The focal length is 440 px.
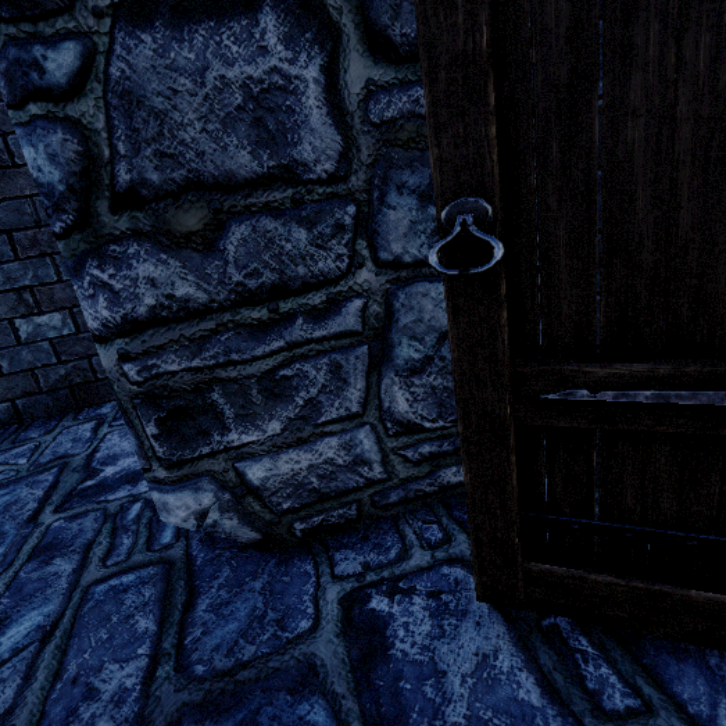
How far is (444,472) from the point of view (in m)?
1.70

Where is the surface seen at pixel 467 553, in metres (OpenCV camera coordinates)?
(0.35, 0.63, 1.46)

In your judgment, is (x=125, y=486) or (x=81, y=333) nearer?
(x=125, y=486)

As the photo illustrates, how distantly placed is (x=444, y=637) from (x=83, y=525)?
1.64 m

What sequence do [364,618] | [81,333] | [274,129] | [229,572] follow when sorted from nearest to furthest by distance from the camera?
1. [274,129]
2. [364,618]
3. [229,572]
4. [81,333]

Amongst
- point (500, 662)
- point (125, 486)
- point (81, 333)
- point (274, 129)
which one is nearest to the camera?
point (500, 662)

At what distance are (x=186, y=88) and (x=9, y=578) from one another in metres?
1.86

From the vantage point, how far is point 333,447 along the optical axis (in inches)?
60.5

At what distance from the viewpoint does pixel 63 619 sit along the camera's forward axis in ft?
4.96

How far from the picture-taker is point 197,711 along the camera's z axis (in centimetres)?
115

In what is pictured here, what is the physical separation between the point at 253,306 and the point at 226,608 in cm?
95

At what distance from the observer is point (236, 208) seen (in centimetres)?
124

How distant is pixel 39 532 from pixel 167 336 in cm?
137

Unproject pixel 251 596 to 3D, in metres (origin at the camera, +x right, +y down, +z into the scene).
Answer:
(-0.35, 0.75, 1.46)

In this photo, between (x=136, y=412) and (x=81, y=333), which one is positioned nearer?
(x=136, y=412)

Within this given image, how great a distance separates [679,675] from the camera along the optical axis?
3.32ft

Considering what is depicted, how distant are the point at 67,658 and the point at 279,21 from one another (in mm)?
1890

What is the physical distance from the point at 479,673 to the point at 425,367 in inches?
34.5

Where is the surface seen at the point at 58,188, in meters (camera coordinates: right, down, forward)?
(-0.77, -0.45, 1.15)

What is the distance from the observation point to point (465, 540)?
59.7 inches

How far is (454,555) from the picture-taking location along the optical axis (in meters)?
1.46

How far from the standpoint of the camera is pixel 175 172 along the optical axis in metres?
1.18

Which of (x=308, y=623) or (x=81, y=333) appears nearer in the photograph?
(x=308, y=623)
